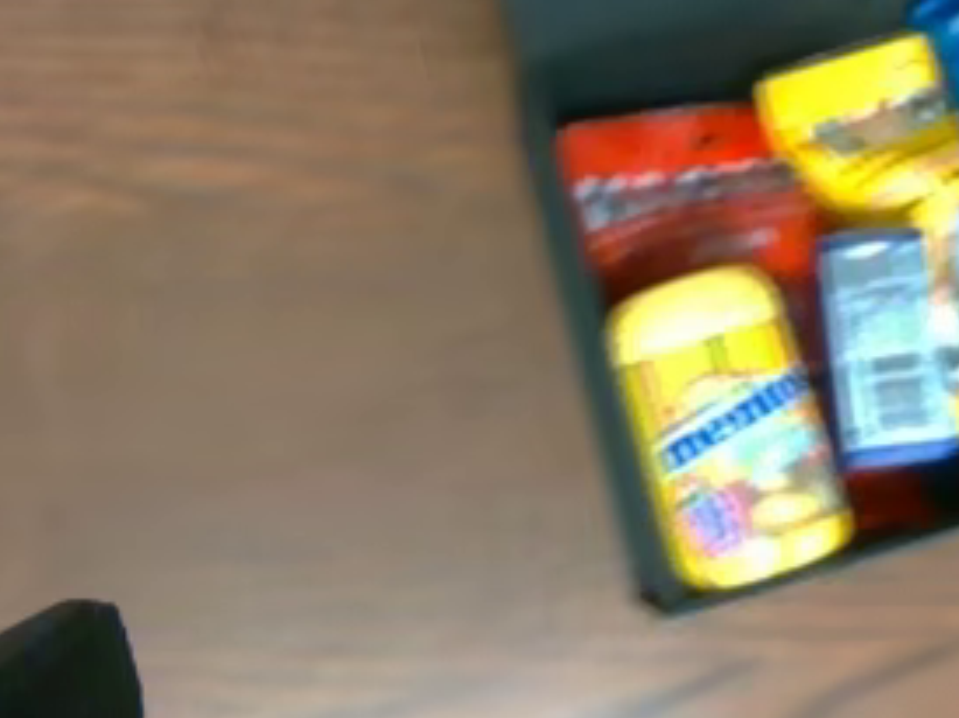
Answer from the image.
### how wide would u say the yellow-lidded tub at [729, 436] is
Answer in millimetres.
56

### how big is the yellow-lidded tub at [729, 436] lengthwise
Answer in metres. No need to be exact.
0.09

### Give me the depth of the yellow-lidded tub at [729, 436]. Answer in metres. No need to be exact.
0.34

